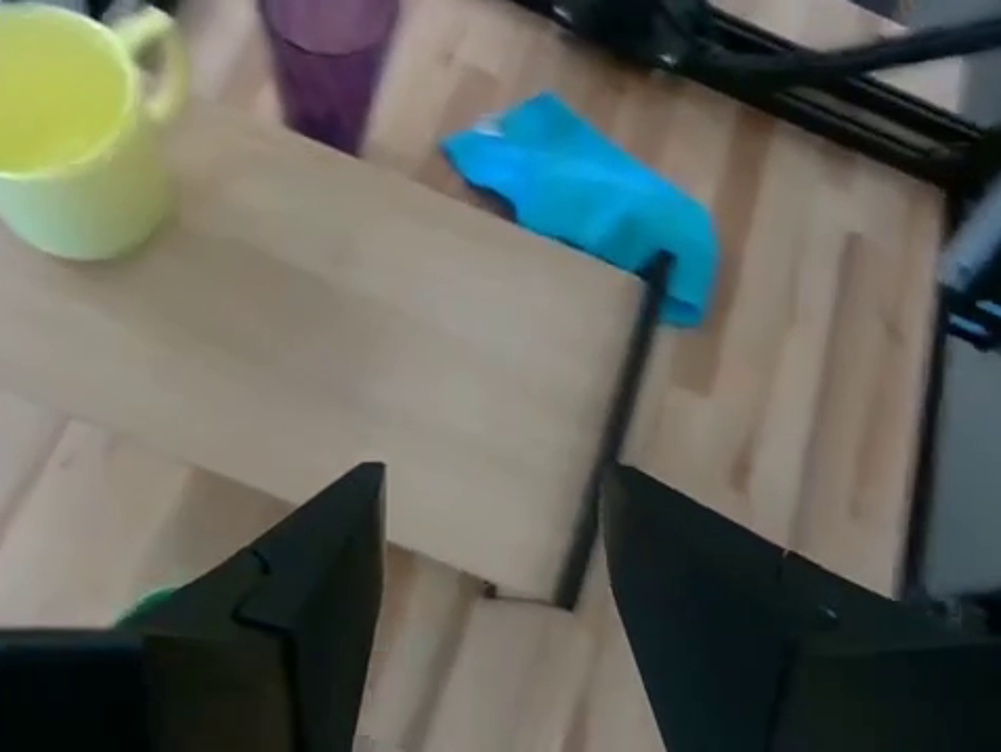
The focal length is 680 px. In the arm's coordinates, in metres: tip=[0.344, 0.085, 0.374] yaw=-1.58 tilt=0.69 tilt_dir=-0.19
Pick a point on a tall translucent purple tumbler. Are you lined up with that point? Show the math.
Tall translucent purple tumbler: pixel (328, 30)
Where the gripper would land if lowered vertically: (394, 575)
Offset right in the image ≈ -0.051 m
Offset up in the image ≈ 0.342 m
Image right, in the arm's axes = (cos(yaw), sin(yaw)) = (cos(-1.58), sin(-1.58)) = (-0.009, -1.000)
Image up, in the arm's axes = (-sin(yaw), cos(yaw)) = (1.000, -0.009)
Move = offset right × image right + offset up × image up = -0.051 × (-0.009, -1.000) + 0.342 × (1.000, -0.009) = (0.342, 0.048) m
Target = tip + move = (0.344, 0.085) + (0.342, 0.048) = (0.686, 0.133) m
Length of the move = √(0.342² + 0.048²) = 0.345 m
Lined up (within 0.02 m)? 0.345 ≥ 0.02, so no
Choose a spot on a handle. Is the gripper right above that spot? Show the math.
Handle: pixel (141, 34)
Where the gripper would land if lowered vertically: (394, 575)
Offset right in the image ≈ -0.130 m
Offset up in the image ≈ 0.237 m
Image right, in the arm's axes = (cos(yaw), sin(yaw)) = (cos(-1.58), sin(-1.58)) = (-0.009, -1.000)
Image up, in the arm's axes = (-sin(yaw), cos(yaw)) = (1.000, -0.009)
Move = offset right × image right + offset up × image up = -0.130 × (-0.009, -1.000) + 0.237 × (1.000, -0.009) = (0.238, 0.128) m
Target = tip + move = (0.344, 0.085) + (0.238, 0.128) = (0.582, 0.213) m
Length of the move = √(0.238² + 0.128²) = 0.270 m
Lined up (within 0.02 m)? 0.270 ≥ 0.02, so no
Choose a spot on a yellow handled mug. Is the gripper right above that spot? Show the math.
Yellow handled mug: pixel (34, 112)
Where the gripper would land if lowered vertically: (394, 575)
Offset right in the image ≈ -0.181 m
Offset up in the image ≈ 0.205 m
Image right, in the arm's axes = (cos(yaw), sin(yaw)) = (cos(-1.58), sin(-1.58)) = (-0.009, -1.000)
Image up, in the arm's axes = (-sin(yaw), cos(yaw)) = (1.000, -0.009)
Move = offset right × image right + offset up × image up = -0.181 × (-0.009, -1.000) + 0.205 × (1.000, -0.009) = (0.207, 0.179) m
Target = tip + move = (0.344, 0.085) + (0.207, 0.179) = (0.551, 0.264) m
Length of the move = √(0.207² + 0.179²) = 0.274 m
Lined up (within 0.02 m)? 0.274 ≥ 0.02, so no
